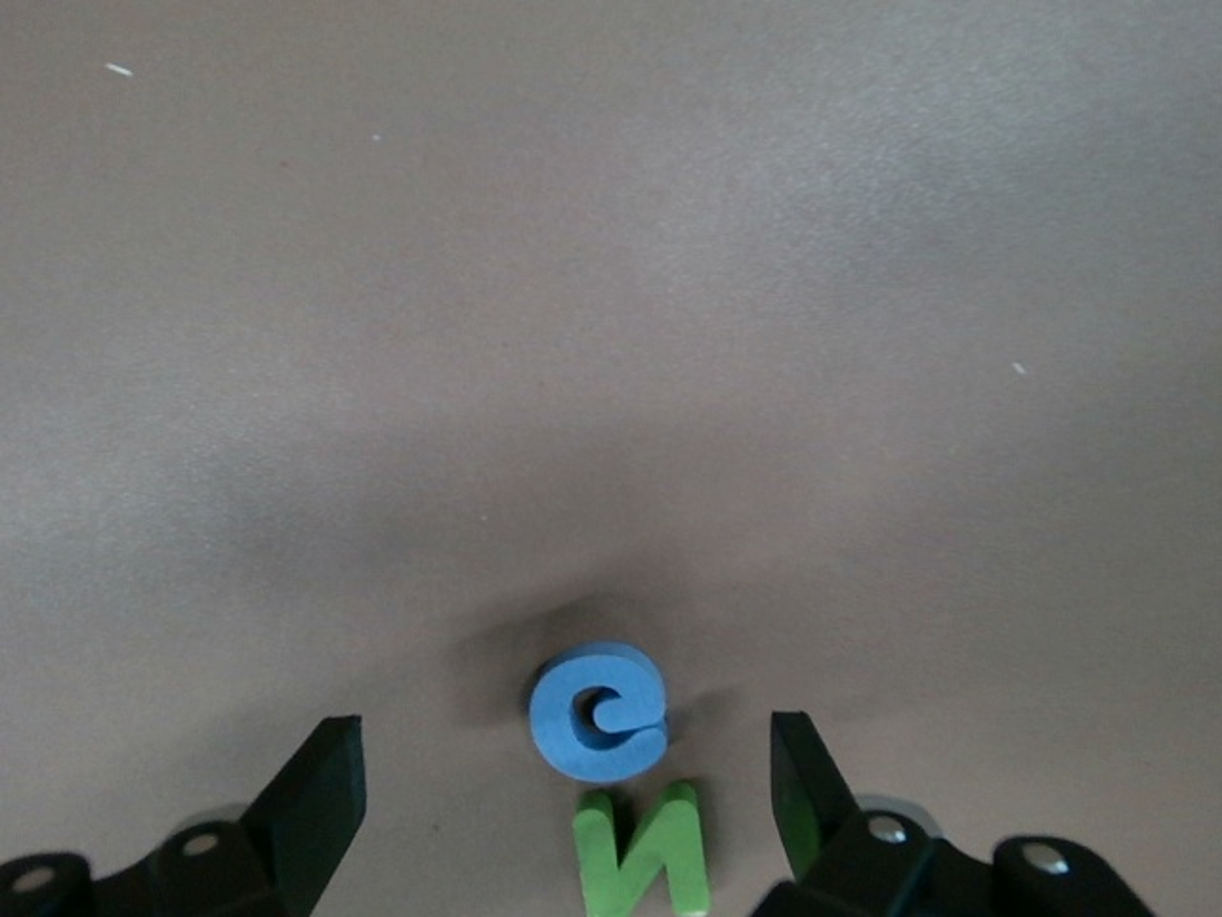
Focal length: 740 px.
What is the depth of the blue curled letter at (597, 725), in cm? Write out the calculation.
Physical size ~ 3.2 cm
Edges: (593, 642), (601, 782)
Size in the image = sqrt((601 - 593)**2 + (782 - 642)**2) = 140 px
Distance from the camera = focal length * physical size / size in the image = 740 * 3.2 / 140 = 16.9 cm
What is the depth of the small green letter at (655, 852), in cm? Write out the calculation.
Physical size ~ 2.9 cm
Edges: (579, 861), (700, 847)
Size in the image = sqrt((700 - 579)**2 + (861 - 847)**2) = 122 px
Distance from the camera = focal length * physical size / size in the image = 740 * 2.9 / 122 = 17.6 cm
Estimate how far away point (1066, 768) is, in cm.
17.5
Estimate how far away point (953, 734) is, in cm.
17.4
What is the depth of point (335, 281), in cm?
16.3
